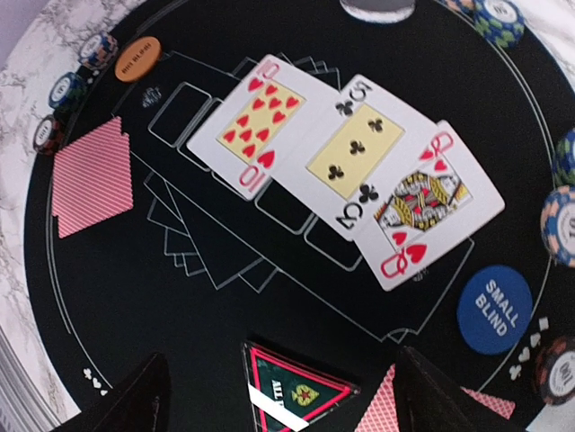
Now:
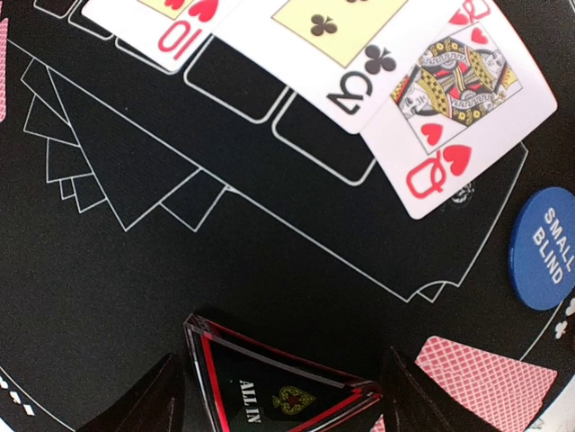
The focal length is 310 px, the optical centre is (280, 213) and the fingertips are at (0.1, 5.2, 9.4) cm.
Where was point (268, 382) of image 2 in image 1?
[289, 382]
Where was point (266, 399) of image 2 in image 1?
[288, 393]
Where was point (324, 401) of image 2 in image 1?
[325, 396]
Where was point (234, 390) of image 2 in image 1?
[268, 387]
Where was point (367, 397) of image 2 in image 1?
[354, 394]
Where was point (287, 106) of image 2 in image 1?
[313, 224]
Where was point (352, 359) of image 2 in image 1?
[345, 375]
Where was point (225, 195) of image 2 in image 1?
[276, 274]
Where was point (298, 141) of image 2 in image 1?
[318, 245]
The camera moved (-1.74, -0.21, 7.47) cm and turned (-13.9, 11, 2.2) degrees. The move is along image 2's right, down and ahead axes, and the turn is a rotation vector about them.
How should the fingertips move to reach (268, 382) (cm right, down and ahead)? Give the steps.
In image 1: (289, 382)
Lens distortion: too large to triangulate
Estimated depth ~ 9.0 cm
Right of the camera ~ -0.4 cm
Down from the camera ~ 5.4 cm
Offset = (right, down, depth) - fingertips = (-0.4, 5.4, 9.0) - (0.1, 5.2, 9.4) = (-0.5, 0.2, -0.4) cm
Between the fingers? yes
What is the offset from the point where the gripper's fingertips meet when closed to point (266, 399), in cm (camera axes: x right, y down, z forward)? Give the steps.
In image 1: (288, 393)
Lens distortion: too large to triangulate
Estimated depth ~ 9.0 cm
Right of the camera ~ -0.5 cm
Down from the camera ~ 6.1 cm
Offset = (right, down, depth) - fingertips = (-0.5, 6.1, 9.0) - (0.1, 5.2, 9.4) = (-0.6, 0.9, -0.4) cm
Between the fingers? yes
